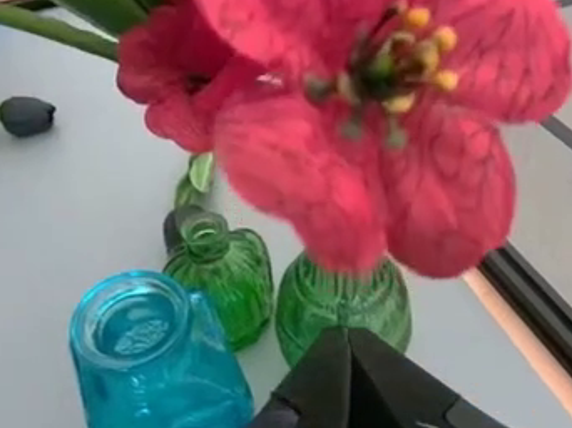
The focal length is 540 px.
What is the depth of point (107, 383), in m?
0.207
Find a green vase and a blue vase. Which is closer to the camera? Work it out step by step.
Green vase: at (325, 298), depth: about 25.7 cm
Blue vase: at (163, 382), depth: about 21.1 cm
Compare the depths: 21.1 < 25.7
Answer: blue vase
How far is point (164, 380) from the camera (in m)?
0.211
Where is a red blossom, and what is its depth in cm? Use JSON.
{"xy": [412, 44], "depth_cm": 5.6}
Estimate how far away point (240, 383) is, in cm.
22.8
